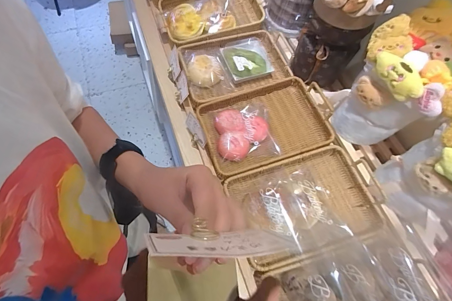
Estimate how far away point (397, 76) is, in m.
0.482
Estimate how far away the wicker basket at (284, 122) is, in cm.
69.2
